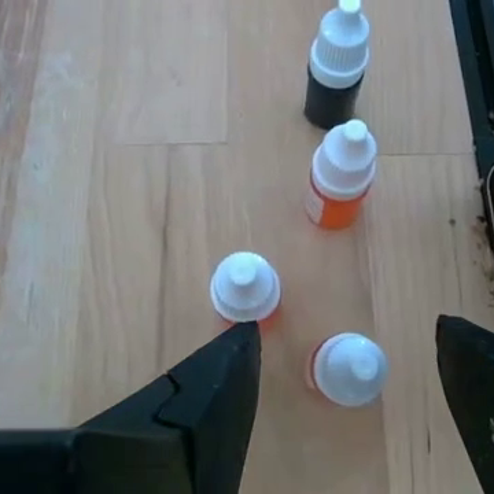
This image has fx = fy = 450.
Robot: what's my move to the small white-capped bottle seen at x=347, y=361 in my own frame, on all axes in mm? right: 0, then down: 5, then back: 7
